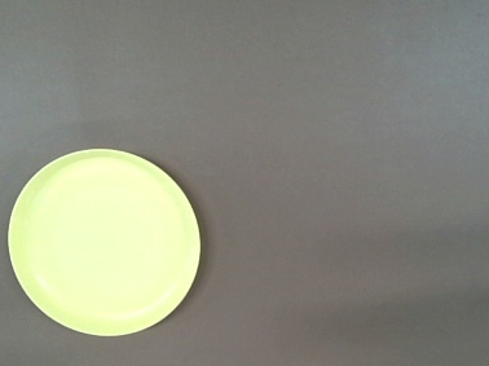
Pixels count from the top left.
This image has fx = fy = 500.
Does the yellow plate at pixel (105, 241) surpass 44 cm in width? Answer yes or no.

no

